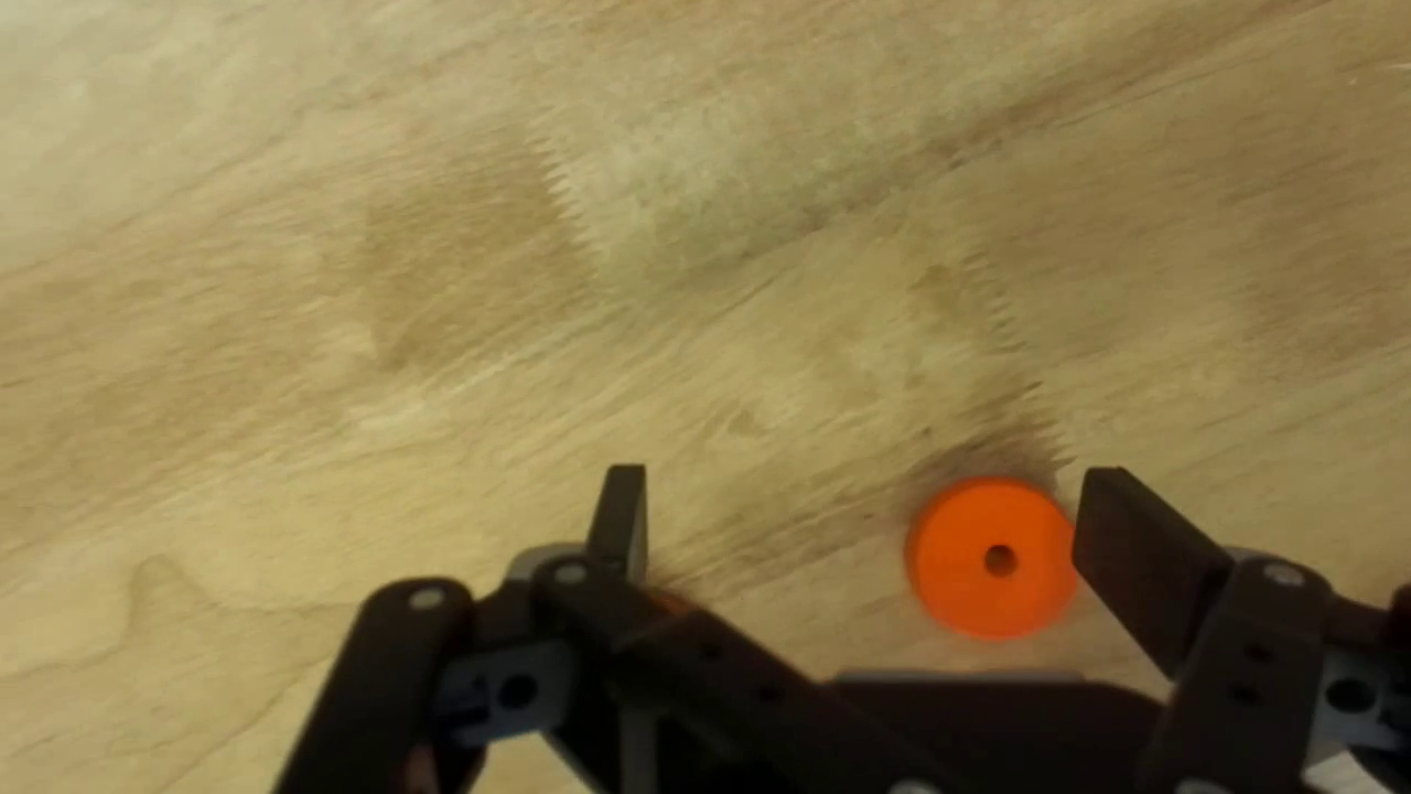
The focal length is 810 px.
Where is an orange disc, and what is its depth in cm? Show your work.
Position in the image: (992, 571)
Opposite edges: (985, 478), (996, 639)
Apparent span = √((996 - 985)² + (639 - 478)²) = 161 px
Actual span ≈ 3.6 cm
Depth = focal length × actual span / apparent span = 810 × 3.6 / 161 = 18.1 cm
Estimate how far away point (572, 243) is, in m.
0.19
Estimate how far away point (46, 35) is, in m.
0.20
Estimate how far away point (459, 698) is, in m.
0.10
